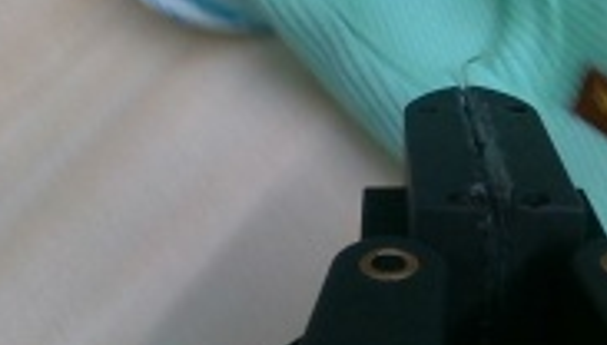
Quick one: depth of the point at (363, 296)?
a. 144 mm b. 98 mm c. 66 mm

c.

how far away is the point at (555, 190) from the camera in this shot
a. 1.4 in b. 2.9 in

b.

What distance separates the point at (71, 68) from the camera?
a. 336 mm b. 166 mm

b.

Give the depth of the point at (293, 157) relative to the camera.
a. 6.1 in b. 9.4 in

a.

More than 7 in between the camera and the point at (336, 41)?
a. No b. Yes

a.

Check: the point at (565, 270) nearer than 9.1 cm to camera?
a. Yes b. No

a.

